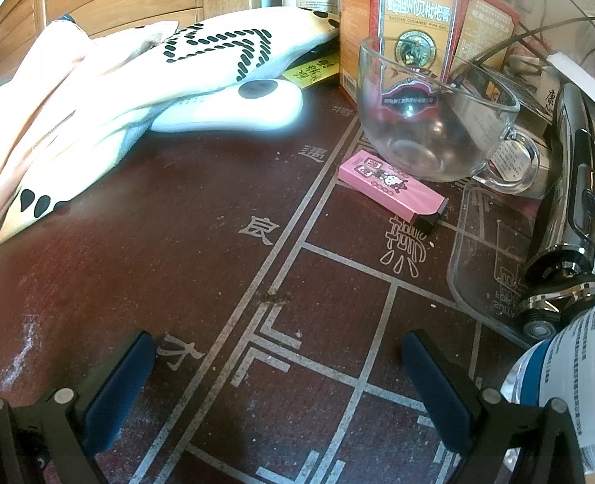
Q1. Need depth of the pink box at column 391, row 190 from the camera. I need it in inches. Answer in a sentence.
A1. It's about 5.9 in away.

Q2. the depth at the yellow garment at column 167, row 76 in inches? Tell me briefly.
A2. About 6.0 in from the camera.

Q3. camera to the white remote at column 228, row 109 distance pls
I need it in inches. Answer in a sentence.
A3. Its depth is about 6.7 in.

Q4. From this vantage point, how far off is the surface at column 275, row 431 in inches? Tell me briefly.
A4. Roughly 3.3 in from the viewpoint.

